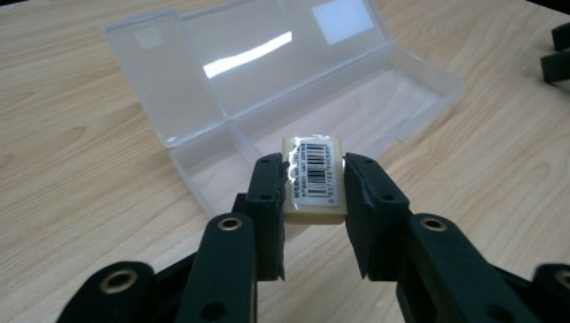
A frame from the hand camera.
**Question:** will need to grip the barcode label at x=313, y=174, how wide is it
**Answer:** 1.6 centimetres

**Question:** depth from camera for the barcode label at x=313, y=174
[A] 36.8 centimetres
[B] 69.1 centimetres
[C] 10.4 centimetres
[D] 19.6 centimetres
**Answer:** [C]

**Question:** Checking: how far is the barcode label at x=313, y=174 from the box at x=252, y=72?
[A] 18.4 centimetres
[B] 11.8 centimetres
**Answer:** [B]

